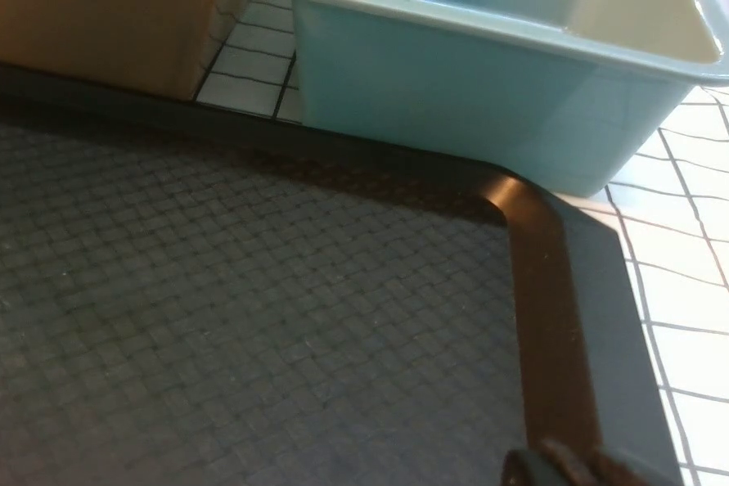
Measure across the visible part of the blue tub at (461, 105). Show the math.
Actual size ≈ 17.1 cm
Edges: (303, 98), (683, 98)
Size in the image = 683 − 303 = 380 px
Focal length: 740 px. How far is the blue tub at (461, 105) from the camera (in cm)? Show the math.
Depth = focal length × actual size ÷ size in the image = 740 × 17.1 ÷ 380 = 33.3 cm
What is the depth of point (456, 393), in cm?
27.6
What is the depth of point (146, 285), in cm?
29.8
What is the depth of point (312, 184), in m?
0.359
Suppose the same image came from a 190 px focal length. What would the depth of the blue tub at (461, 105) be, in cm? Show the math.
Depth = focal length × actual size ÷ size in the image = 190 × 17.1 ÷ 380 = 8.6 cm
